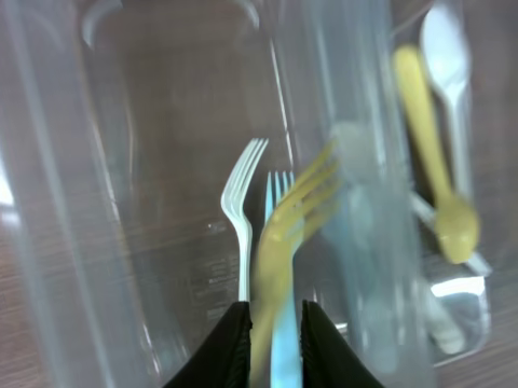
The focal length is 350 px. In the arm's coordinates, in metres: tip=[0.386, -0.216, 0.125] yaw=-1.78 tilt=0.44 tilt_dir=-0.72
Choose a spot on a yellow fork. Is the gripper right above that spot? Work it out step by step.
Yellow fork: at (308, 205)
Where the gripper would land: (230, 231)
Gap right in the image ≈ 0.050 m
Gap up in the image ≈ 0.017 m
Image right, in the arm's axes = (cos(yaw), sin(yaw)) = (cos(-1.78), sin(-1.78)) = (-0.208, -0.978)
Image up, in the arm's axes = (-sin(yaw), cos(yaw)) = (0.978, -0.208)
Move = gap right × image right + gap up × image up = 0.050 × (-0.208, -0.978) + 0.017 × (0.978, -0.208) = (0.006, -0.052) m
Goal = tip + move = (0.386, -0.216) + (0.006, -0.052) = (0.392, -0.268) m
Length of the move = √(0.006² + (-0.052)²) = 0.052 m
Lined up (within 0.02 m)? 0.052 ≥ 0.02, so no
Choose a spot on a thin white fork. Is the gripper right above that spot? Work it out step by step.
Thin white fork: at (233, 194)
Where the gripper would land: (230, 231)
Gap right in the image ≈ 0.001 m
Gap up in the image ≈ 0.024 m
Image right, in the arm's axes = (cos(yaw), sin(yaw)) = (cos(-1.78), sin(-1.78)) = (-0.208, -0.978)
Image up, in the arm's axes = (-sin(yaw), cos(yaw)) = (0.978, -0.208)
Move = gap right × image right + gap up × image up = 0.001 × (-0.208, -0.978) + 0.024 × (0.978, -0.208) = (0.023, -0.006) m
Goal = tip + move = (0.386, -0.216) + (0.023, -0.006) = (0.409, -0.222) m
Length of the move = √(0.023² + (-0.006)²) = 0.024 m
Lined up (within 0.02 m)? 0.024 ≥ 0.02, so no
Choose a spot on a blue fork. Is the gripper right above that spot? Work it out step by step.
Blue fork: at (286, 366)
Where the gripper would land: (230, 231)
Gap right in the image ≈ 0.035 m
Gap up in the image ≈ -0.089 m
Image right, in the arm's axes = (cos(yaw), sin(yaw)) = (cos(-1.78), sin(-1.78)) = (-0.208, -0.978)
Image up, in the arm's axes = (-sin(yaw), cos(yaw)) = (0.978, -0.208)
Move = gap right × image right + gap up × image up = 0.035 × (-0.208, -0.978) + (-0.089) × (0.978, -0.208) = (-0.094, -0.016) m
Goal = tip + move = (0.386, -0.216) + (-0.094, -0.016) = (0.292, -0.232) m
Length of the move = √((-0.094)² + (-0.016)²) = 0.095 m
Lined up (within 0.02 m)? 0.095 ≥ 0.02, so no
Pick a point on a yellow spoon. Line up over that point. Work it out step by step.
Yellow spoon: at (457, 222)
Where the gripper would land: (230, 231)
Gap right in the image ≈ 0.157 m
Gap up in the image ≈ 0.005 m
Image right, in the arm's axes = (cos(yaw), sin(yaw)) = (cos(-1.78), sin(-1.78)) = (-0.208, -0.978)
Image up, in the arm's axes = (-sin(yaw), cos(yaw)) = (0.978, -0.208)
Move = gap right × image right + gap up × image up = 0.157 × (-0.208, -0.978) + 0.005 × (0.978, -0.208) = (-0.028, -0.155) m
Goal = tip + move = (0.386, -0.216) + (-0.028, -0.155) = (0.358, -0.371) m
Length of the move = √((-0.028)² + (-0.155)²) = 0.158 m
Lined up before the move (within 0.02 m)? 0.158 ≥ 0.02, so no
